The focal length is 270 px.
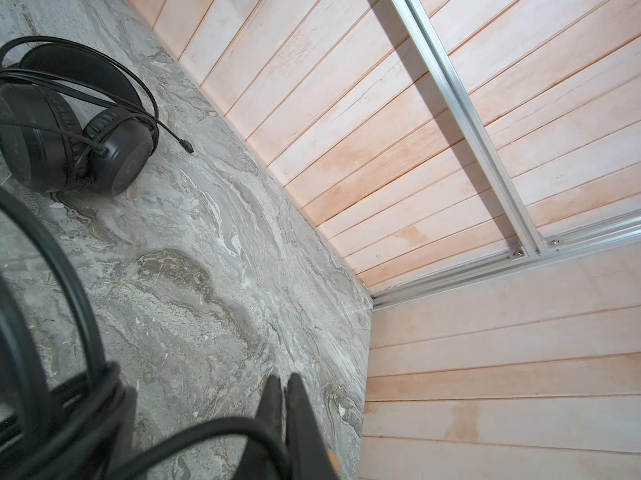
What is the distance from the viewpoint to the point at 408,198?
655 mm

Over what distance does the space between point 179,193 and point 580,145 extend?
0.693 m

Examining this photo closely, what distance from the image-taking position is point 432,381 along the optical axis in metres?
0.612

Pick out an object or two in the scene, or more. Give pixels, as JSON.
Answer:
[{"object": "cable", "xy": [208, 432]}]

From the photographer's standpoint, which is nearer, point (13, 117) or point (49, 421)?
point (49, 421)

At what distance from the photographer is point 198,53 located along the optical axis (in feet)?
1.755

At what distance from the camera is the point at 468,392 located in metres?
0.562

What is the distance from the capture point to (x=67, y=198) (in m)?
0.283

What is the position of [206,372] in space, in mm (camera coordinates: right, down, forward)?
(-156, 168, 348)

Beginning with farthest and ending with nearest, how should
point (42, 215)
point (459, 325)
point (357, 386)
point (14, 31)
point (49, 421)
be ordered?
point (459, 325) > point (357, 386) > point (14, 31) > point (42, 215) > point (49, 421)

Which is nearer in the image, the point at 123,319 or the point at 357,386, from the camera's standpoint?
the point at 123,319

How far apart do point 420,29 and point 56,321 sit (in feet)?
2.008

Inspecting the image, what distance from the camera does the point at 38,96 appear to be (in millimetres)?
215

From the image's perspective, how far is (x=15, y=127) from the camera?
20.8 centimetres

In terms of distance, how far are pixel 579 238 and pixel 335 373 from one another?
1.769 feet

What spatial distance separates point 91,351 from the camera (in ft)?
0.252

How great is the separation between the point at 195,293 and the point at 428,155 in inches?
20.32

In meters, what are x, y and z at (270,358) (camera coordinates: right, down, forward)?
(-0.086, 0.183, 0.441)
